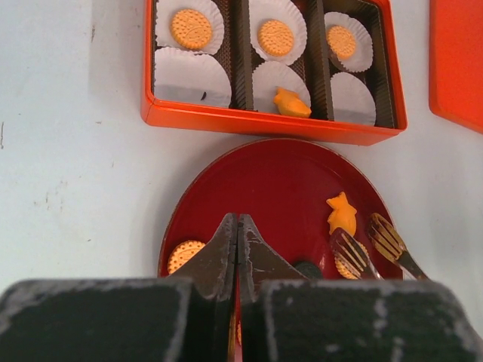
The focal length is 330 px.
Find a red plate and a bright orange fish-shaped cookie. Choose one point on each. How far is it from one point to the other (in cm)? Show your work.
Red plate: pixel (272, 181), depth ≈ 38.5 cm
Bright orange fish-shaped cookie: pixel (340, 219), depth ≈ 39.4 cm
Gap across the image ≈ 9.6 cm
Depth gap = 39.4 - 38.5 = 0.9 cm
Straight-line distance = √(gap across the image² + depth gap²) = √(9.6² + 0.9²) = 9.6 cm
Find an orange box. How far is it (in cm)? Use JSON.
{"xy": [163, 113], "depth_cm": 31.8}
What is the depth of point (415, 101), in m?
0.509
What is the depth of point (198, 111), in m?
0.317
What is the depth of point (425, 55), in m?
0.540
